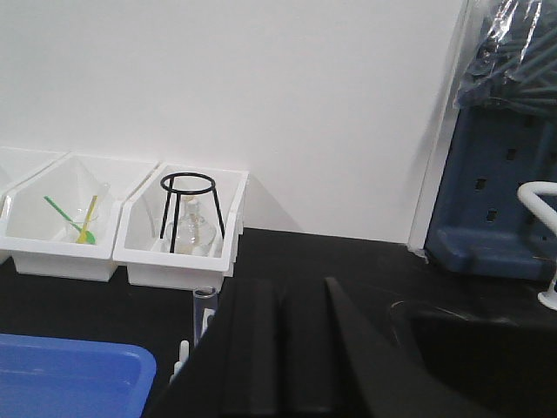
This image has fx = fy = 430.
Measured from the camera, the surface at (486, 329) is 24.4 inches away.
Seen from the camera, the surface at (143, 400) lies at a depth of 15.9 inches.
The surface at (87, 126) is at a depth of 29.3 inches.
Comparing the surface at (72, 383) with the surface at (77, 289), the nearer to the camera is the surface at (72, 383).
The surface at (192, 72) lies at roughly 27.7 inches from the camera.
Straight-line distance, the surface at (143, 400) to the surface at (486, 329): 18.5 inches.
